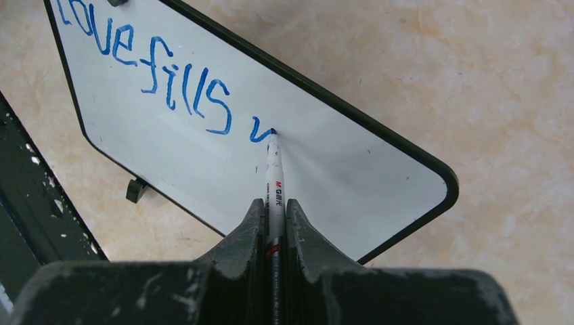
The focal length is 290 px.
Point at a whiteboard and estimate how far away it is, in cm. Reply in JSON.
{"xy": [184, 95], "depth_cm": 20.3}
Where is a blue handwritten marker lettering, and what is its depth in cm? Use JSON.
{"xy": [216, 81], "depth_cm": 18.2}
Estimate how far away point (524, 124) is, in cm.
32.4
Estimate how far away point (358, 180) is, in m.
0.180
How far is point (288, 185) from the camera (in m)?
0.211
